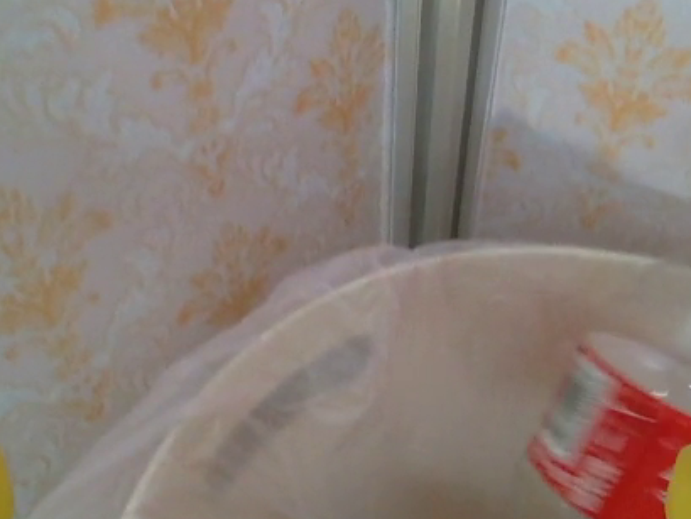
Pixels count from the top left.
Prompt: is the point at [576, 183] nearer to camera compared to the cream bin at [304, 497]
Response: No

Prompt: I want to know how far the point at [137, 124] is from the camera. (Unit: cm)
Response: Around 19.8 cm.

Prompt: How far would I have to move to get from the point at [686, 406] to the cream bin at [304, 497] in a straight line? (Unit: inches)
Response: About 5.1 in, straight-line.

